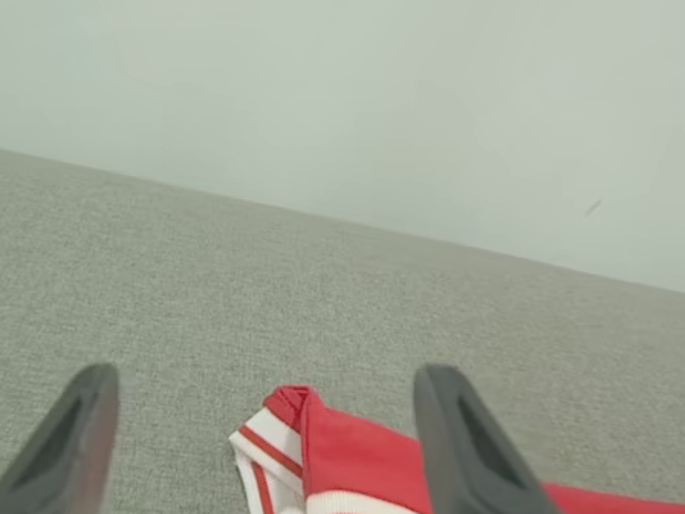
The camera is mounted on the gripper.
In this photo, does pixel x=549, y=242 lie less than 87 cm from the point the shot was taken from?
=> Yes
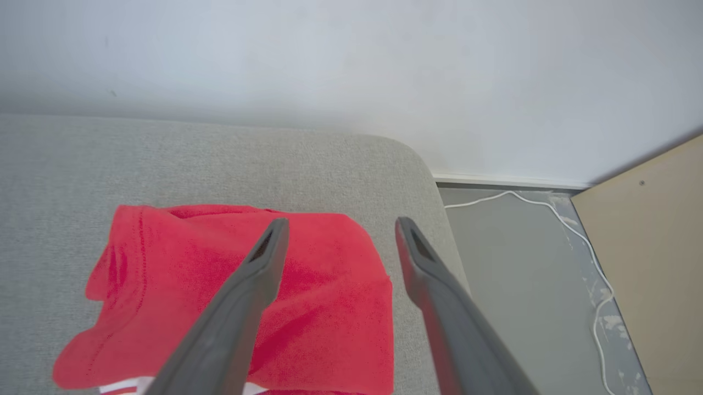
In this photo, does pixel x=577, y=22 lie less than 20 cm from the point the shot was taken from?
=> No
